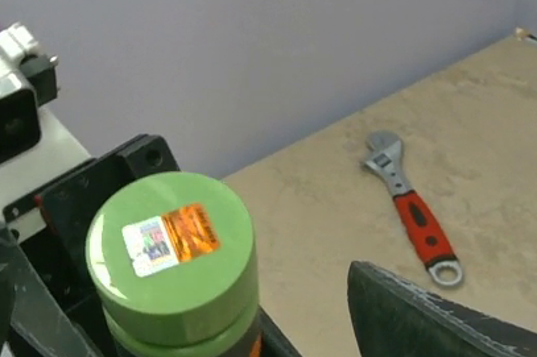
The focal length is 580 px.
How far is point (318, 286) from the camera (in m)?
0.647
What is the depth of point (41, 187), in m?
0.255
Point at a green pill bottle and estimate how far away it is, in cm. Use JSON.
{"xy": [169, 240], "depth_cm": 16.3}
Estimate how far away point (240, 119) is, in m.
0.834
